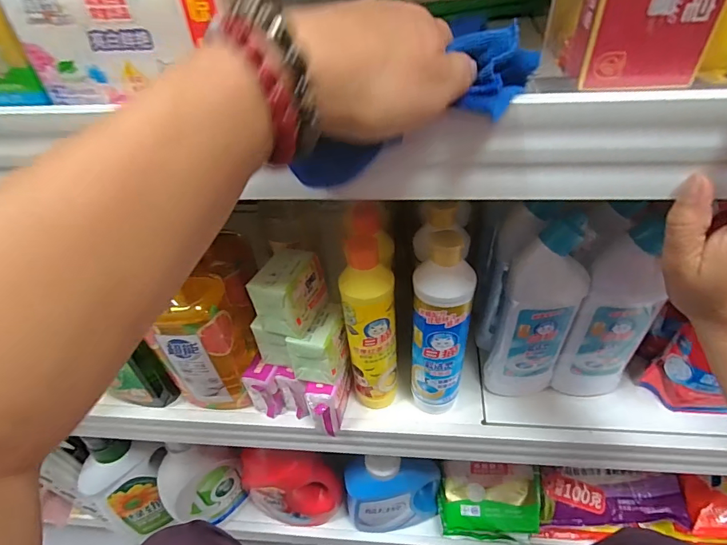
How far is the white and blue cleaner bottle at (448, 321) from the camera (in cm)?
45.8
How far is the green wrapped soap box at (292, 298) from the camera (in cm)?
45.5
